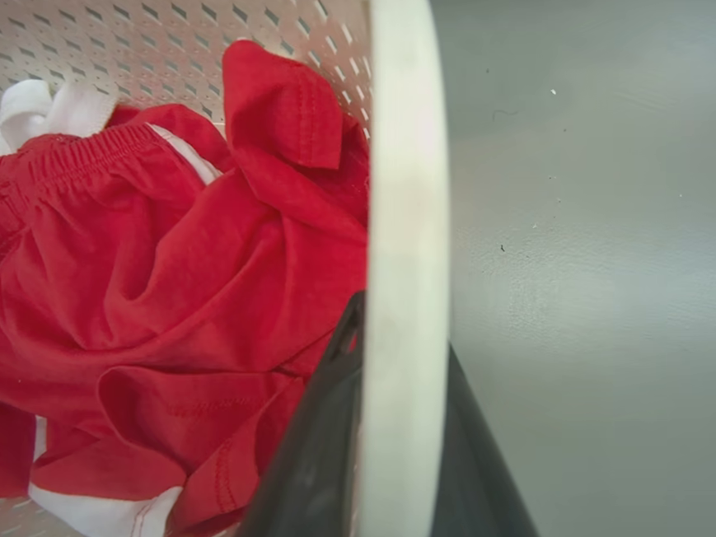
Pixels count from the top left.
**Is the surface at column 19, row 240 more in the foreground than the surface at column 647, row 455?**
no

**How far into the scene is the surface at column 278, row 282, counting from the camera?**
17.2cm

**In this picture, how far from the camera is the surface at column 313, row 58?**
15.2cm

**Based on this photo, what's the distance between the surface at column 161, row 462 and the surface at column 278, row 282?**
8.6cm

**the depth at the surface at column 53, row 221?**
17.1cm

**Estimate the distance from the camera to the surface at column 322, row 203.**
16.5cm

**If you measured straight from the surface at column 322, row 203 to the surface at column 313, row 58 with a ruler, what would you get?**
5.1cm

